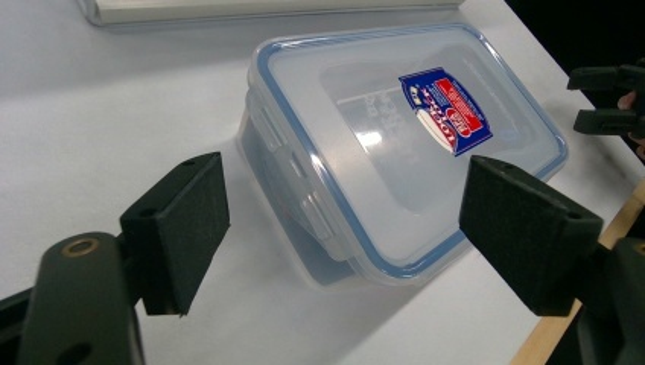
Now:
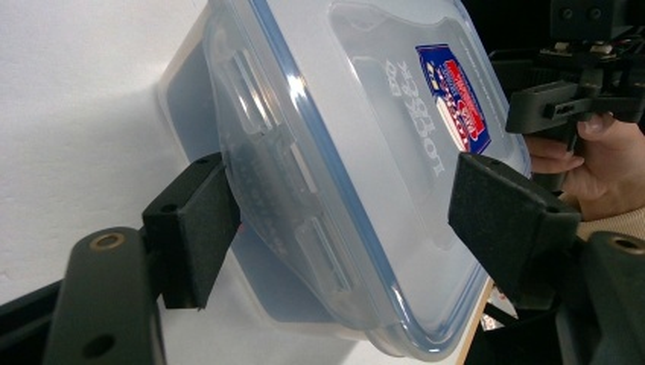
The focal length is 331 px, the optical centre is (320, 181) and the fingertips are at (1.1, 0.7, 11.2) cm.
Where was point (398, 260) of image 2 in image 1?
[367, 217]
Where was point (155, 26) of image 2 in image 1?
[236, 100]
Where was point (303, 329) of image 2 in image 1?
[342, 290]
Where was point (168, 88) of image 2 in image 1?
[241, 136]
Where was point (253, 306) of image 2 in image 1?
[305, 275]
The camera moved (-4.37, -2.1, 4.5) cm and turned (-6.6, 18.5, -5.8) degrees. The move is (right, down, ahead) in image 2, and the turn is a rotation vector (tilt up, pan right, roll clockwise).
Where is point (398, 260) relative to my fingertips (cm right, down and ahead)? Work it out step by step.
In image 1: (367, 217)
Lens distortion: small
Corrected for the turn = (367, 217) rotated by (6.6, -18.5, 5.8) degrees = (257, 178)
Parallax in x = 257 - 398 = -141 px
Pixels from centre = 257 - 320 = -63 px
Depth = (focal length · move right - pixels from centre · move ahead) / parallax = (331 · (-4.37) - (-63) · 4.5) / (-141) = (-1446.47 - (-283.5)) / (-141) = -1162.97 / (-141) = 8.2 cm
Right of the camera = (x - centre x) · depth / focal length = (398 - 320) · 8.2 / 331 = 1.9 cm
Down from the camera = (y - centre y) · depth / focal length = (260 - 181) · 8.2 / 331 = 2.0 cm
From the fingertips = (right, down, depth) - fingertips = (1.9, 2.0, 8.2) - (1.1, 0.7, 11.2) = (0.8, 1.3, -3.0) cm
Between the fingers? maybe
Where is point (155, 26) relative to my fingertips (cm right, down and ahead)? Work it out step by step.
In image 1: (236, 100)
Lens distortion: small
Corrected for the turn = (236, 100) rotated by (6.6, -18.5, 5.8) degrees = (114, 26)
Parallax in x = 114 - 155 = -41 px
Pixels from centre = 114 - 320 = -206 px
Depth = (focal length · move right - pixels from centre · move ahead) / parallax = (331 · (-4.37) - (-206) · 4.5) / (-41) = (-1446.47 - (-927)) / (-41) = -519.47 / (-41) = 12.7 cm
Right of the camera ≈ -6.4 cm
Down from the camera ≈ -6.1 cm
From the fingertips = (right, down, depth) - fingertips = (-6.4, -6.1, 12.7) - (1.1, 0.7, 11.2) = (-7.5, -6.8, 1.5) cm
Between the fingers? no
